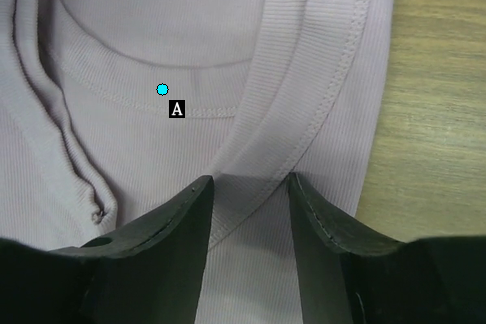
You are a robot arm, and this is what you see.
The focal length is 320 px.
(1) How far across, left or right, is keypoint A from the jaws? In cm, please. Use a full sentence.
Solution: Seen from the wrist camera, keypoint A is offset from the fingertips by 4.4 centimeters left.
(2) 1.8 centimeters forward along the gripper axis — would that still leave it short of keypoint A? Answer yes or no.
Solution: Yes.
